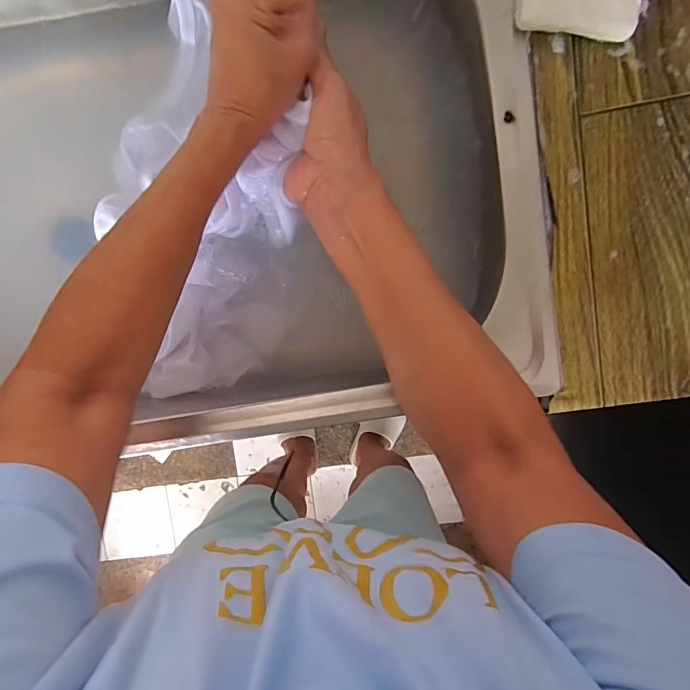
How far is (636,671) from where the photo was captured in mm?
168

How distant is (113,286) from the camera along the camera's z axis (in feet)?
0.882

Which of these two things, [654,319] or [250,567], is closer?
[250,567]

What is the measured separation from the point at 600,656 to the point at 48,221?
50.8cm

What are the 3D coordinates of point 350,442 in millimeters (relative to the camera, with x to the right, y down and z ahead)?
(8, 264, 1201)

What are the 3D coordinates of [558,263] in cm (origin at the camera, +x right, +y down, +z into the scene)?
(16.0, -6.1, 35.5)

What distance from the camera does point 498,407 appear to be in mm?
295

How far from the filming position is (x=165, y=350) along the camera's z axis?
1.316 ft

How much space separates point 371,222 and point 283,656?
0.252 meters

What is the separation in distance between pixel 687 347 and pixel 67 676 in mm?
434

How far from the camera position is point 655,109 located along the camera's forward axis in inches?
13.60

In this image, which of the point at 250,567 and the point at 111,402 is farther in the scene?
the point at 111,402

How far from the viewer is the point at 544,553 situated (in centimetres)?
22.0

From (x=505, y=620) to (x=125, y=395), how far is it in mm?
242

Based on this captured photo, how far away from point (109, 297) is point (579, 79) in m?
0.360

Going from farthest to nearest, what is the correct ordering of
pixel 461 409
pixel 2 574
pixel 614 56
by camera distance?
pixel 614 56
pixel 461 409
pixel 2 574

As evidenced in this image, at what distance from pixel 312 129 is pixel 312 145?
1.1 centimetres

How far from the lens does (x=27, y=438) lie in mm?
221

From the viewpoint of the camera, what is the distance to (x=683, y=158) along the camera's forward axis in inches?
13.78

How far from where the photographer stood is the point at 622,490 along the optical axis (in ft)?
3.117

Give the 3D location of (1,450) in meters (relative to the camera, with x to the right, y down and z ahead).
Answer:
(-0.172, 0.053, 0.209)

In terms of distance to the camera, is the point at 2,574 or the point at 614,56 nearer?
the point at 2,574

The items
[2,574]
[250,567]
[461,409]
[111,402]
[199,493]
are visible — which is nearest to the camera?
[2,574]
